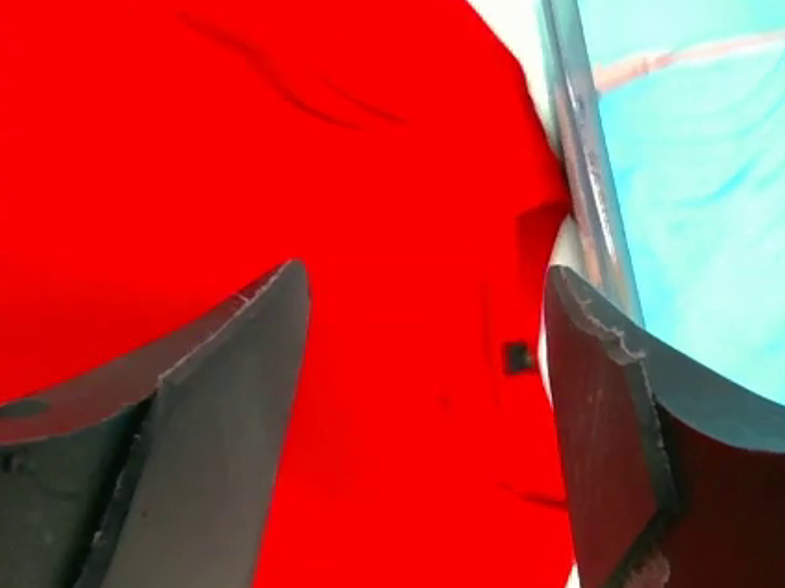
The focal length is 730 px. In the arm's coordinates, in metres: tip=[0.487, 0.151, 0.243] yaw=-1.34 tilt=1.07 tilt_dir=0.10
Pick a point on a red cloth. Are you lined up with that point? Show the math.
Red cloth: at (191, 84)
Going straight down, the gripper lands at: (336, 306)
Gap right in the image ≈ -0.074 m
Gap up in the image ≈ 0.105 m
Image right, in the arm's axes = (cos(yaw), sin(yaw)) = (cos(-1.34), sin(-1.34)) = (0.229, -0.973)
Image up, in the arm's axes = (-sin(yaw), cos(yaw)) = (0.973, 0.229)
Move = gap right × image right + gap up × image up = -0.074 × (0.229, -0.973) + 0.105 × (0.973, 0.229) = (0.085, 0.096) m
Goal = tip + move = (0.487, 0.151) + (0.085, 0.096) = (0.572, 0.247) m
Distance to move = √(0.085² + 0.096²) = 0.128 m
Lined up (within 0.02 m)? 0.128 ≥ 0.02, so no
